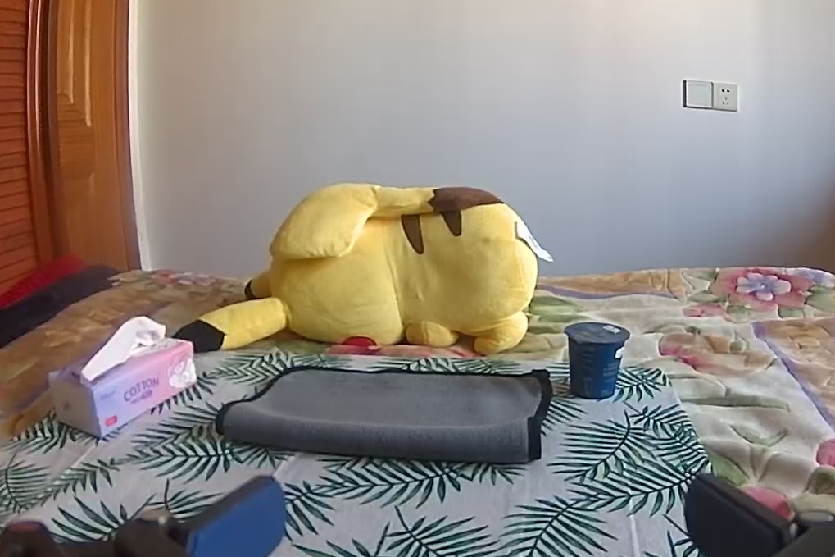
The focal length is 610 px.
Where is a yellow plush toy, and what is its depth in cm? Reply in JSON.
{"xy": [433, 267], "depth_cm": 81.2}
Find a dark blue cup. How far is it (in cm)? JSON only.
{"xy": [596, 344], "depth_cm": 60.1}
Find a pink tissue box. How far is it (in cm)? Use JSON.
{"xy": [100, 404], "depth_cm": 49.8}
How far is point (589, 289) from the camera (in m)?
1.041
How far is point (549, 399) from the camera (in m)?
0.590
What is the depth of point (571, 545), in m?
0.393
